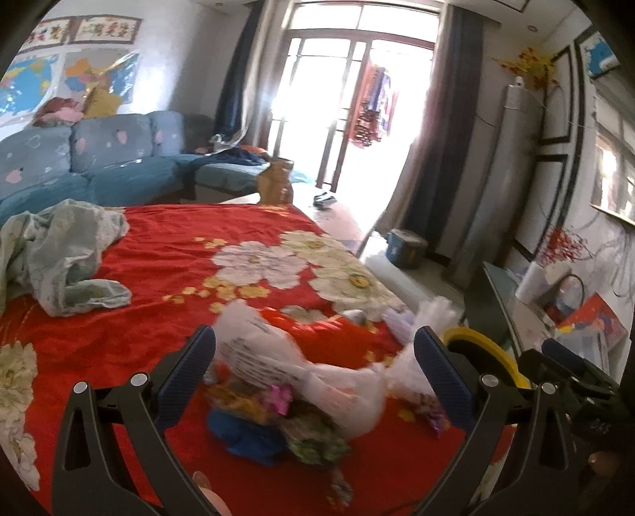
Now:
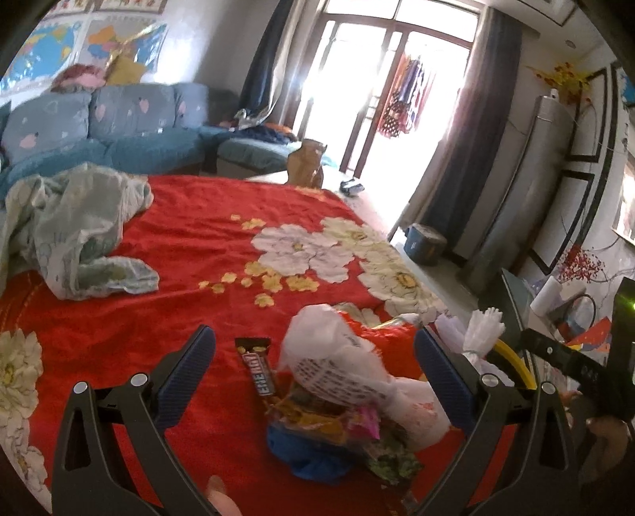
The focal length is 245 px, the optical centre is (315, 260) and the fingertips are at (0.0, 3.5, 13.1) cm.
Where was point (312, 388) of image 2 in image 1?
[235, 371]
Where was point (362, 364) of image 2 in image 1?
[275, 349]
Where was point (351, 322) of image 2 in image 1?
[280, 317]
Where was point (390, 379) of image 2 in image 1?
[306, 364]
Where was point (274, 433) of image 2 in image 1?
[210, 412]
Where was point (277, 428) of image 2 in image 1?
[213, 408]
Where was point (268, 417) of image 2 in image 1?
[208, 400]
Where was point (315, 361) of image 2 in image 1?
[229, 344]
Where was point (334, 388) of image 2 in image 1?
[249, 369]
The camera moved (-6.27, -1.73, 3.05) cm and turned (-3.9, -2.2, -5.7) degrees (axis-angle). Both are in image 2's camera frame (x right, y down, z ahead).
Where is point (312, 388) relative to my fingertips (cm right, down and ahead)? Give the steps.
Match in image 1: (235, 371)
Lens distortion: too large to triangulate
Estimated depth ≈ 15.1 cm
Right of the camera ≈ -0.2 cm
Down from the camera ≈ 8.8 cm
From the fingertips = (right, down, depth) − fingertips = (-0.2, 8.8, 15.1) − (0.0, 3.5, 13.1) = (-0.2, 5.3, 2.0) cm
Is that point where the fingertips would close? no
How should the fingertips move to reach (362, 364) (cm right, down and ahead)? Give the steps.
Match in image 1: (275, 349)
Lens distortion: too large to triangulate
Estimated depth ≈ 15.0 cm
Right of the camera ≈ 3.1 cm
Down from the camera ≈ 6.9 cm
From the fingertips = (right, down, depth) − fingertips = (3.1, 6.9, 15.0) − (0.0, 3.5, 13.1) = (3.1, 3.4, 1.9) cm
Is that point where the fingertips would close? no
